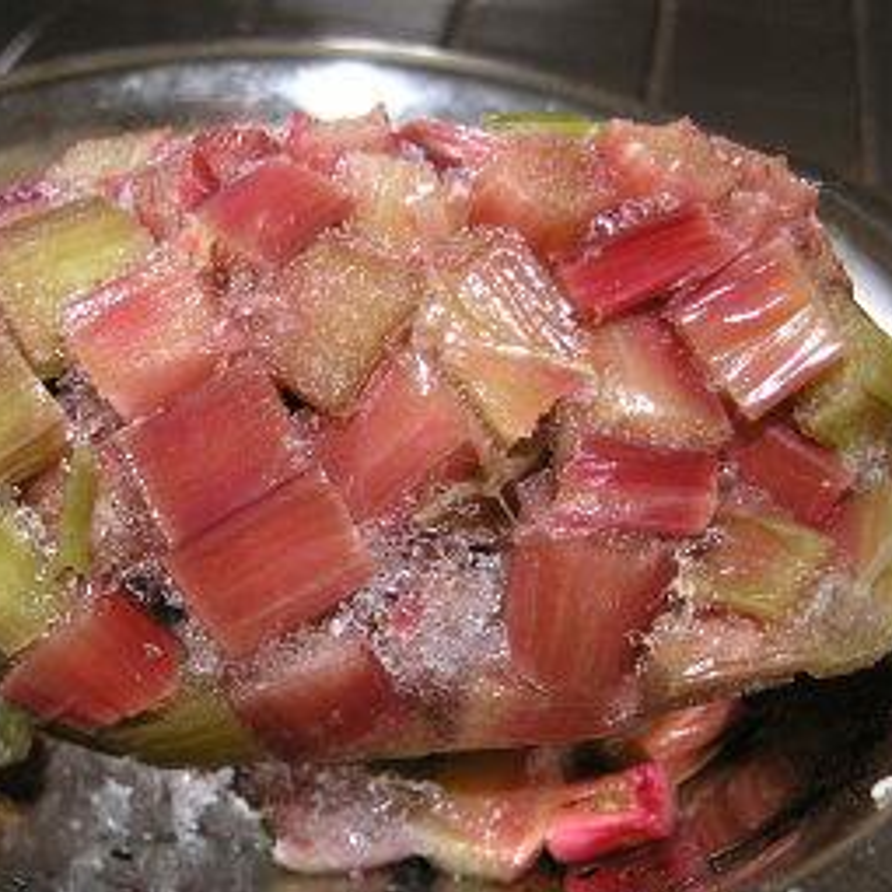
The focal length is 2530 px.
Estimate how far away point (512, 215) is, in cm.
32.9
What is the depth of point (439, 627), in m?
0.32
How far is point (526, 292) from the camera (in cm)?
32.1
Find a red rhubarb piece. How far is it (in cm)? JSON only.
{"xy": [274, 564], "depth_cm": 31.5}
